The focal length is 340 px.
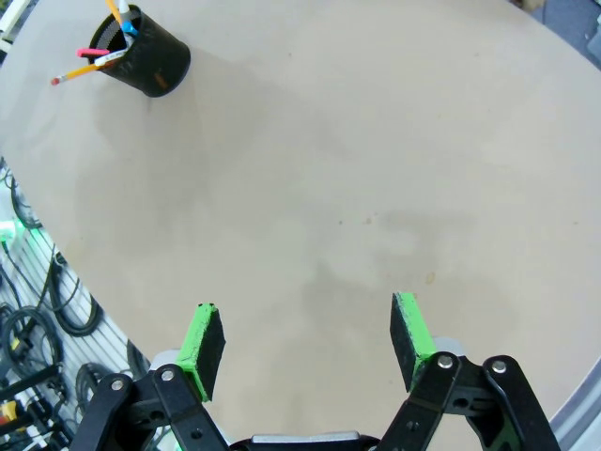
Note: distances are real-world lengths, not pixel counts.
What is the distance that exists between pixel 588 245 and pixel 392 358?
9.34 inches

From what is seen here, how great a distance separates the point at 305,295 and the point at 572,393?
0.325 m

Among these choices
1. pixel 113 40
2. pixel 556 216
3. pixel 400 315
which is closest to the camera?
pixel 400 315

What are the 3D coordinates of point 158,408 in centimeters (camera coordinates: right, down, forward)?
(-4.4, 5.4, 8.9)

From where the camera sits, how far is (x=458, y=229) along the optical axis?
294 mm

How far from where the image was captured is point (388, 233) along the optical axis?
310mm

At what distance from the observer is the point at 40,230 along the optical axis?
61.3 centimetres

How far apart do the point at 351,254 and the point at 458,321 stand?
0.406ft

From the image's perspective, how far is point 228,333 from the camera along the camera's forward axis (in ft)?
1.148

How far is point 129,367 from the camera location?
55.7 cm

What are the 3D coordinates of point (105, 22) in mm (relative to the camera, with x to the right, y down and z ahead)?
(-218, -236, 282)

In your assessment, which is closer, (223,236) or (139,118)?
(223,236)

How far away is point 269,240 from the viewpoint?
0.338 m

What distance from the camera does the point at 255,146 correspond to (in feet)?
1.119

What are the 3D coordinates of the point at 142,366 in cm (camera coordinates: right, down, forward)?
(-28.8, 24.2, 53.9)

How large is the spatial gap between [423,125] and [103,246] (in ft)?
1.327

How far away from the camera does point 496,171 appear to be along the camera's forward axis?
284 mm

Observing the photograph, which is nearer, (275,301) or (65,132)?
(275,301)

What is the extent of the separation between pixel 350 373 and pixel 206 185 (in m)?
0.247

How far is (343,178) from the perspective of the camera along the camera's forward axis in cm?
32.0

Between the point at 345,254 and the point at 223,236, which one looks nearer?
the point at 345,254

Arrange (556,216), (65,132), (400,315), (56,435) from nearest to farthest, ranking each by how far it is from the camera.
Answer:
(400,315)
(556,216)
(65,132)
(56,435)

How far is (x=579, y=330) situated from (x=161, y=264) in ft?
1.545
